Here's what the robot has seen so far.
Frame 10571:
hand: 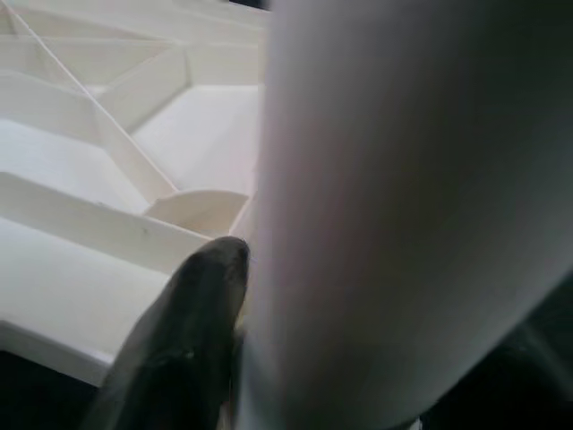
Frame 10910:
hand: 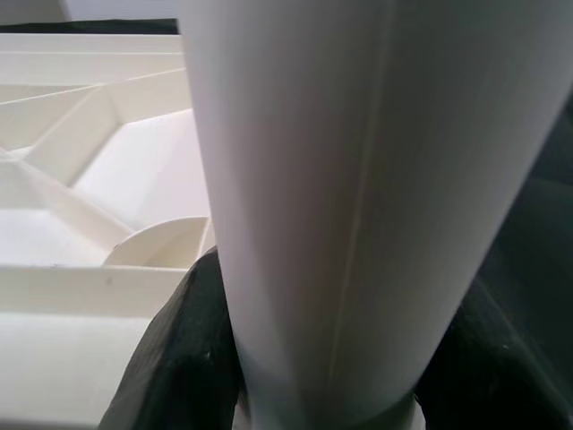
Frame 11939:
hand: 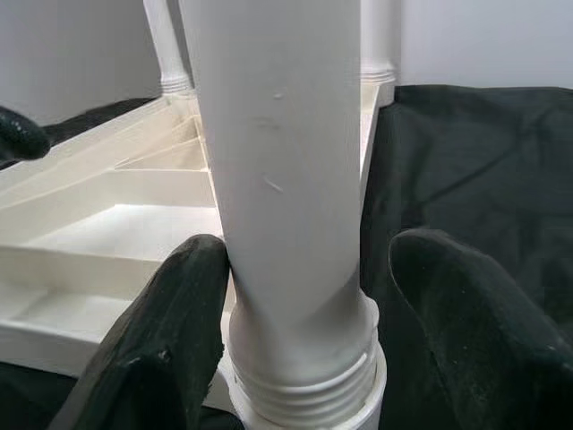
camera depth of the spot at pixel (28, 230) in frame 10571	133 mm
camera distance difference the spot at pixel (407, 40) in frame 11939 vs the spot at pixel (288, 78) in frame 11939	445 mm
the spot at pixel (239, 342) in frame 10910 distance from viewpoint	61 mm
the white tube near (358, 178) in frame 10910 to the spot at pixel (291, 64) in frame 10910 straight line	17 mm
